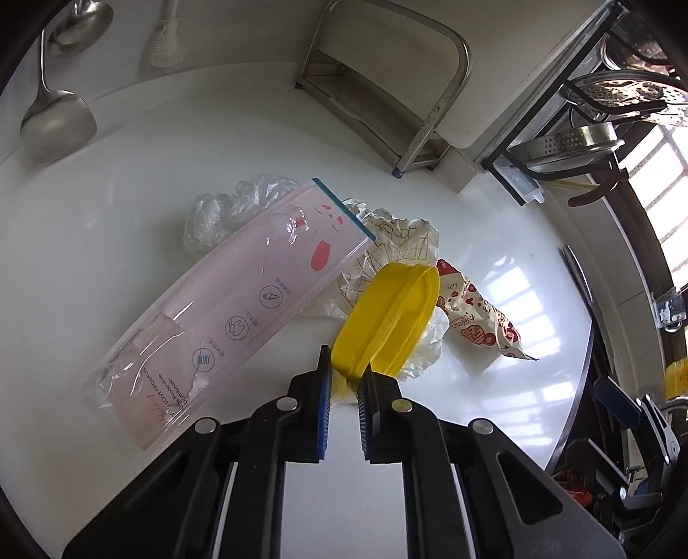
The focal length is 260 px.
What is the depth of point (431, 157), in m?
0.272
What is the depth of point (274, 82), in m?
0.275
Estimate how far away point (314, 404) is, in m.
0.081
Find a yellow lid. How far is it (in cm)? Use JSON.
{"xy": [383, 329], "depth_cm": 9.7}
